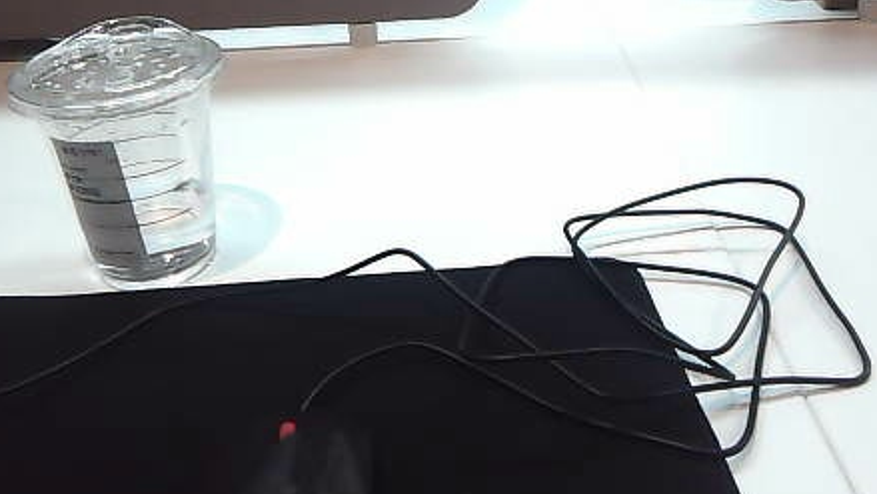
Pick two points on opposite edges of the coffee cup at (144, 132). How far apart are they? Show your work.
True span ≈ 13.0 cm
Edges: (88, 26), (210, 255)
Apparent span = √((210 - 88)² + (255 - 26)²) = 259 px
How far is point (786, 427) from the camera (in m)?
0.337
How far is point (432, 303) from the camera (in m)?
0.415
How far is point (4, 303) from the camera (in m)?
0.436
